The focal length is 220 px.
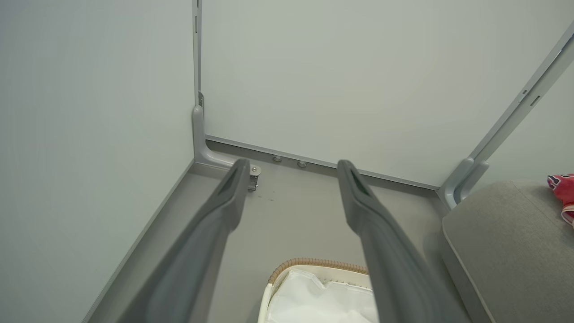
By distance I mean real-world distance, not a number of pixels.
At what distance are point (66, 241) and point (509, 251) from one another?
30.64 inches

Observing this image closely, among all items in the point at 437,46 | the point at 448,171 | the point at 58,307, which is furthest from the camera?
the point at 448,171

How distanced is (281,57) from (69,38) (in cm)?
47.9

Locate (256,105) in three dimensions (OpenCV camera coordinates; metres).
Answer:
(-0.098, -0.156, 0.703)

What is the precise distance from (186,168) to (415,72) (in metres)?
0.713

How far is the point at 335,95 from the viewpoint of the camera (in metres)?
0.670

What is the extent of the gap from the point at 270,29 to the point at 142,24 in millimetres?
340

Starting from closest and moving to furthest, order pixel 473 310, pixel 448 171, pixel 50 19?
pixel 50 19 → pixel 473 310 → pixel 448 171

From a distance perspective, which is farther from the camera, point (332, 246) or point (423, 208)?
point (423, 208)

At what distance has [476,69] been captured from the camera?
1.968 ft

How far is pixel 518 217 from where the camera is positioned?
443 millimetres

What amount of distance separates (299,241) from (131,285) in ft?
1.340

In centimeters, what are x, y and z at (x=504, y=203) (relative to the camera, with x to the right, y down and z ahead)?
(50.2, 11.5, 48.1)

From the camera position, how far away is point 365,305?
1.475 feet

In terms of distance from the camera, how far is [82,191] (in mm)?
277

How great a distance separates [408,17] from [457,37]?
0.148 m

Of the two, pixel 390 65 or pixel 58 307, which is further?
pixel 390 65

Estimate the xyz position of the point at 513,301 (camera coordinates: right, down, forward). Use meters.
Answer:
(0.452, 0.296, 0.399)

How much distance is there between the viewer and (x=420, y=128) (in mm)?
714

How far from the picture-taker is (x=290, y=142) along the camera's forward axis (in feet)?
2.550

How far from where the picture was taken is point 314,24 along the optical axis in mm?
563

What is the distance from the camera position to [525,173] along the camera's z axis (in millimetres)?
779

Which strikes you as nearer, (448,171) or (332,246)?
(332,246)
